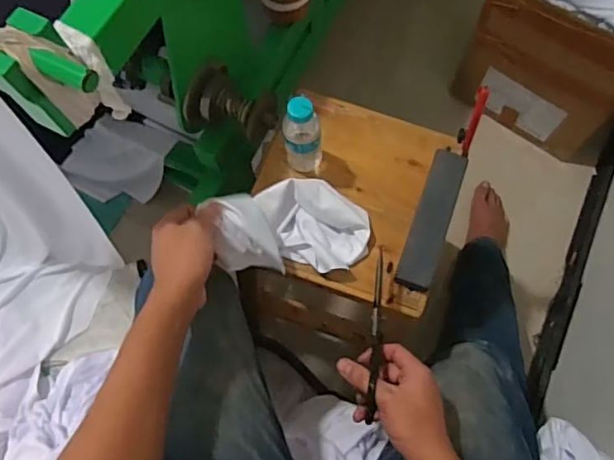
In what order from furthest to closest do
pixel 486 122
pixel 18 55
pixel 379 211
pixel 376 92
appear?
pixel 376 92, pixel 486 122, pixel 379 211, pixel 18 55

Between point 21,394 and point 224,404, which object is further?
point 21,394

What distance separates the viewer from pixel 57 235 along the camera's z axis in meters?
1.19

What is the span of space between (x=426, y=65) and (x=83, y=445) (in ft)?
6.15

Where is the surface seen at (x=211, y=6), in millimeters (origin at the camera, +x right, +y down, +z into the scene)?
(-126, -297, 715)

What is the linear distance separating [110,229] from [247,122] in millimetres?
624

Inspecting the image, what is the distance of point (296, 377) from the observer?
3.784ft

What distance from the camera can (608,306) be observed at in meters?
1.02

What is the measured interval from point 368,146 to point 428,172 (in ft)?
0.32

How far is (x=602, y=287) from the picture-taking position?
3.588 ft

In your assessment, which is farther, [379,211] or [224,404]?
[379,211]

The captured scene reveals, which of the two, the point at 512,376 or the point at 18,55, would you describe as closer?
the point at 18,55

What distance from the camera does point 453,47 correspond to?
1939mm

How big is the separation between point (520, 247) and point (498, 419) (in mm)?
886

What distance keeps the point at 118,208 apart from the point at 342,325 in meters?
0.62

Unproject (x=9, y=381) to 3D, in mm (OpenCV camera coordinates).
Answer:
(-588, 299, 1160)

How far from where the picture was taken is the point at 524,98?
4.102ft

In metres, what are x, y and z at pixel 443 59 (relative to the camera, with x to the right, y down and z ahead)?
(0.515, -0.644, 1.981)

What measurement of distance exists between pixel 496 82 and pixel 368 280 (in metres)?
0.78

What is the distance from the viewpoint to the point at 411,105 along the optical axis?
2120 mm

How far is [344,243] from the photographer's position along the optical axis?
0.74 metres

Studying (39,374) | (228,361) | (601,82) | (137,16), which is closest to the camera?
(137,16)

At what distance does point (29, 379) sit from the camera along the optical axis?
1.17m
